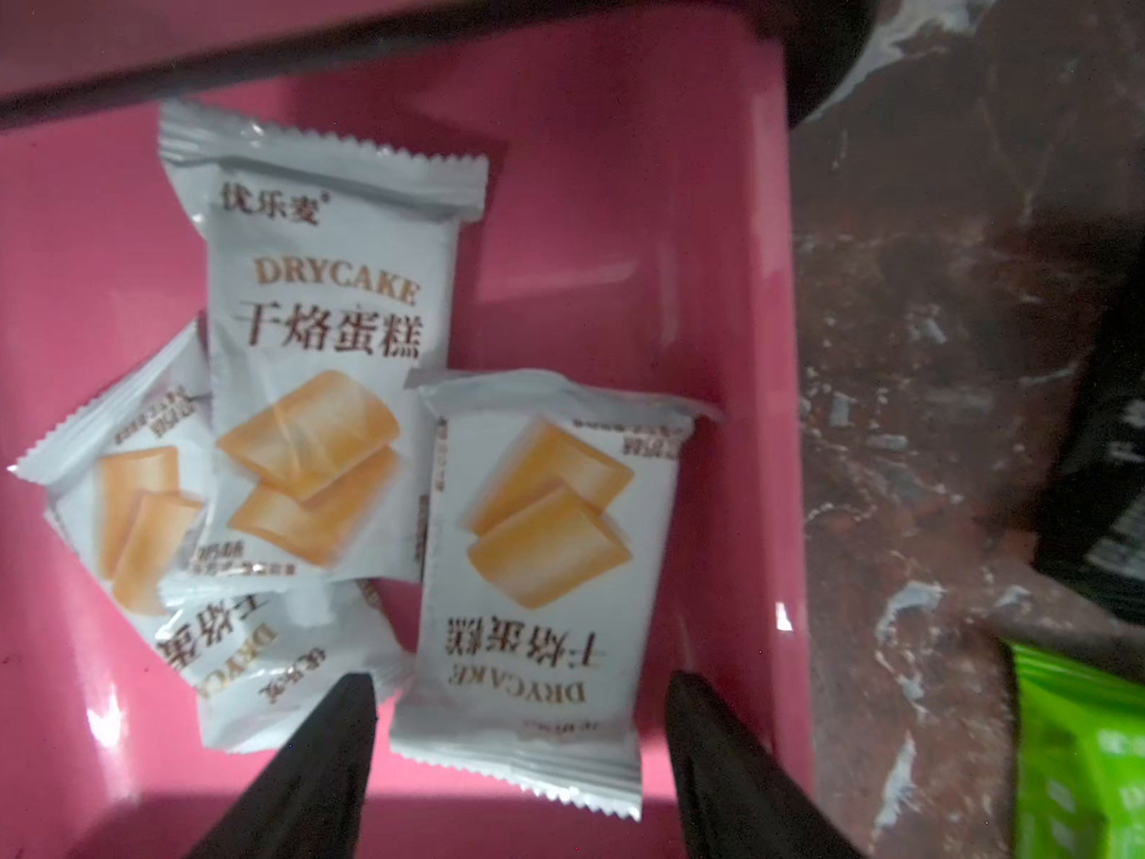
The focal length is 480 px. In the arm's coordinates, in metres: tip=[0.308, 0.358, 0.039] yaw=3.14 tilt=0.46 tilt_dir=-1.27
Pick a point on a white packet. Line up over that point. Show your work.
White packet: at (541, 566)
Going straight down, the gripper lands at: (520, 698)
Gap right in the picture ≈ 0.005 m
Gap up in the picture ≈ 0.028 m
Picture right, in the arm's axes = (cos(yaw), sin(yaw)) = (cos(3.14), sin(3.14)) = (-1.000, 0.002)
Picture up, in the arm's axes = (-sin(yaw), cos(yaw)) = (-0.002, -1.000)
Move = gap right · picture right + gap up · picture up = 0.005 · (-1.000, 0.002) + 0.028 · (-0.002, -1.000) = (-0.005, -0.028) m
Target = tip + move = (0.308, 0.358) + (-0.005, -0.028) = (0.303, 0.330) m
Distance to move = √((-0.005)² + (-0.028)²) = 0.028 m
Already lined up (within 0.02 m)? 0.028 ≥ 0.02, so no
